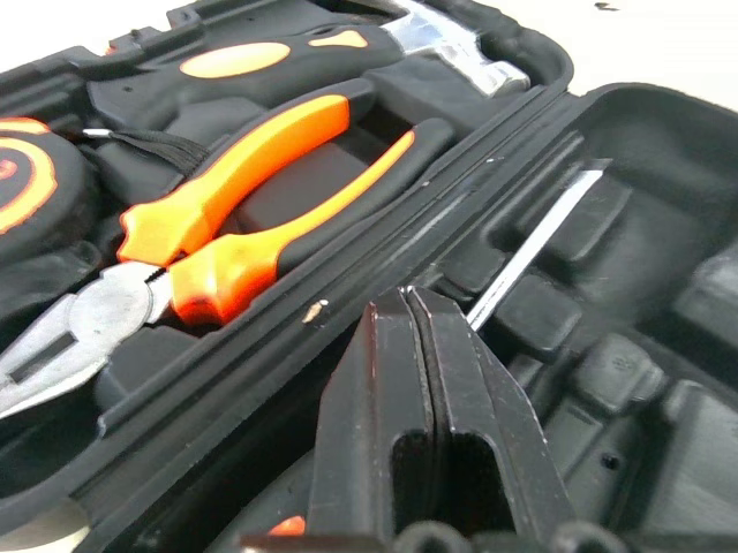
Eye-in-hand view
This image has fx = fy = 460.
Please compare the spot at (388,173) and the spot at (484,366) and say which is nearer to the camera. spot at (484,366)
Please compare the spot at (107,157) and the spot at (280,529) and say which is nearer to the camera. spot at (280,529)
Please compare the spot at (428,331) and the thin screwdriver shaft seen at (536,248) and say which is nearer to the camera. spot at (428,331)
From this vantage point, how far off is the spot at (255,222) in mm? Roughly is fine. Digits only. 126
